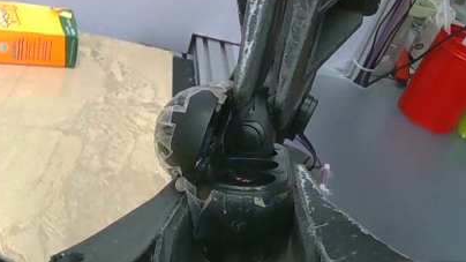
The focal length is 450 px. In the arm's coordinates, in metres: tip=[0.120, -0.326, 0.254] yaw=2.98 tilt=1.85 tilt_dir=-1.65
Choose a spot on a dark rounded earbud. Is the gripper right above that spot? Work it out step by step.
Dark rounded earbud: pixel (249, 127)
Spot straight below the gripper: (247, 174)
Error right in the image ~ -0.005 m
Error up in the image ~ -0.004 m
Image right, in the arm's axes = (cos(yaw), sin(yaw)) = (cos(2.98), sin(2.98)) = (-0.987, 0.161)
Image up, in the arm's axes = (-sin(yaw), cos(yaw)) = (-0.161, -0.987)
Move = error right * image right + error up * image up = -0.005 * (-0.987, 0.161) + (-0.004) * (-0.161, -0.987) = (0.006, 0.003) m
Target = tip + move = (0.120, -0.326) + (0.006, 0.003) = (0.126, -0.323) m
Length of the move = sqrt(0.006**2 + 0.003**2) = 0.007 m
Lined up (within 0.02 m)? 0.007 < 0.02, so yes
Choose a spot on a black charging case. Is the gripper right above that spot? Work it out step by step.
Black charging case: pixel (237, 224)
Spot straight below the gripper: (247, 174)
Error right in the image ~ -0.006 m
Error up in the image ~ -0.042 m
Image right, in the arm's axes = (cos(yaw), sin(yaw)) = (cos(2.98), sin(2.98)) = (-0.987, 0.161)
Image up, in the arm's axes = (-sin(yaw), cos(yaw)) = (-0.161, -0.987)
Move = error right * image right + error up * image up = -0.006 * (-0.987, 0.161) + (-0.042) * (-0.161, -0.987) = (0.013, 0.040) m
Target = tip + move = (0.120, -0.326) + (0.013, 0.040) = (0.133, -0.286) m
Length of the move = sqrt(0.013**2 + 0.040**2) = 0.042 m
Lined up (within 0.02 m)? 0.042 >= 0.02, so no
